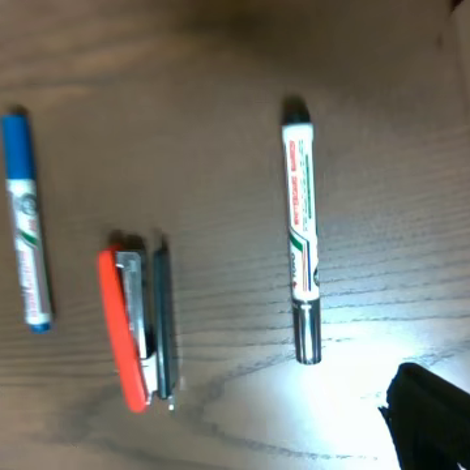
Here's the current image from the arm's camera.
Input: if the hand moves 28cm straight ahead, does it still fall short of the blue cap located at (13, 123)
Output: No.
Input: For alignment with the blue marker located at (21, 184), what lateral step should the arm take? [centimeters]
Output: left by 10.1
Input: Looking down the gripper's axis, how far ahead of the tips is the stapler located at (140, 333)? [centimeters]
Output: 13.2
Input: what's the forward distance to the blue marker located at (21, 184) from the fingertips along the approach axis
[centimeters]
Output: 17.5
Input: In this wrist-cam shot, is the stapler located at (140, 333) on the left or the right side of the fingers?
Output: left
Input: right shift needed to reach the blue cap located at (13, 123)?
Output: No.
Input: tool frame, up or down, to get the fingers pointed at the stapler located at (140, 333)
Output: down
